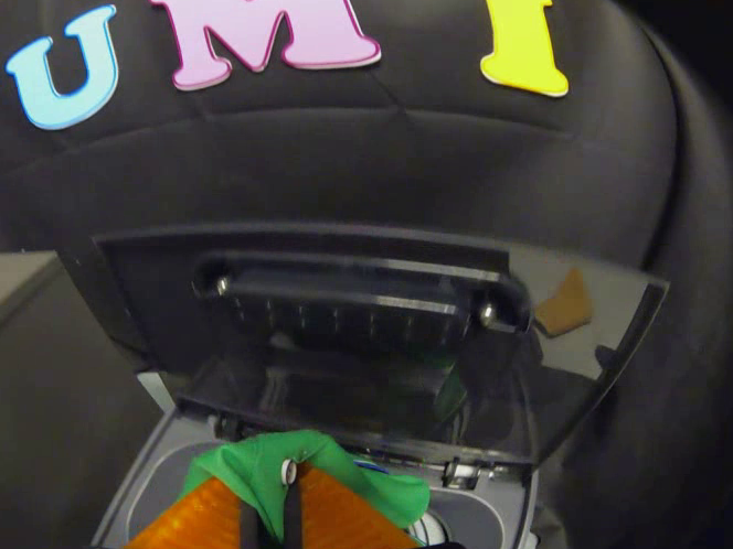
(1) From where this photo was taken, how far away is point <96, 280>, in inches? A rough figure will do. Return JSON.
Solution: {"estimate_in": 32}
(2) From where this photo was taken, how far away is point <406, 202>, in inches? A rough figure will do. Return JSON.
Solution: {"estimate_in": 27}
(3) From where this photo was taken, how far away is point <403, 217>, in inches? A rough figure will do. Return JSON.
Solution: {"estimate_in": 28}
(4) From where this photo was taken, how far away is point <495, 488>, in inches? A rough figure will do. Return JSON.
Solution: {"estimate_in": 11}
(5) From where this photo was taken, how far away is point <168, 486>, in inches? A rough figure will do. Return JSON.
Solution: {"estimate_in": 10}
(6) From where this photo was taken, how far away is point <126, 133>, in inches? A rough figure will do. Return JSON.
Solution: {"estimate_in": 22}
